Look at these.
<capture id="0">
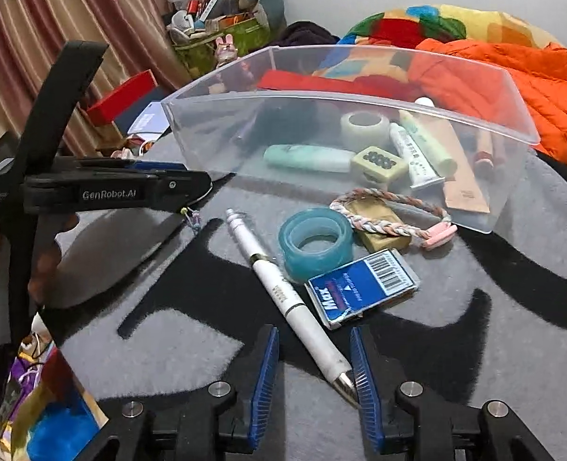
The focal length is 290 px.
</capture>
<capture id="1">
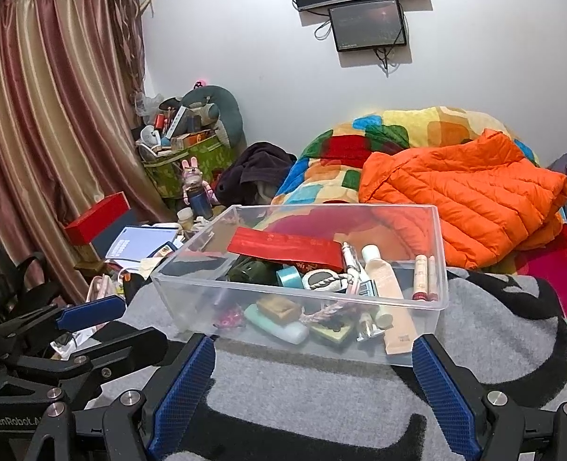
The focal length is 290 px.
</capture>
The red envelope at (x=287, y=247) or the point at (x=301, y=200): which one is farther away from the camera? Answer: The point at (x=301, y=200)
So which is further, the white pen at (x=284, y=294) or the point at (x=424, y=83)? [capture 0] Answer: The point at (x=424, y=83)
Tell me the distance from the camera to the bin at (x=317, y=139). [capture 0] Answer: ~171 mm
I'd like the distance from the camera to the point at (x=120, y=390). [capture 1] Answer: ~226 mm
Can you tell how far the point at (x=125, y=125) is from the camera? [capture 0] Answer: ~977 mm
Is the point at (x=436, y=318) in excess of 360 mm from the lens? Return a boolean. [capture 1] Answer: False
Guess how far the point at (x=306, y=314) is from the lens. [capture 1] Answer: ~207 mm
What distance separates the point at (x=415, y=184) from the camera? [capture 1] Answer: ~550 mm
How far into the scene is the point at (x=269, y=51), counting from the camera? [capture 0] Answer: ~293 mm
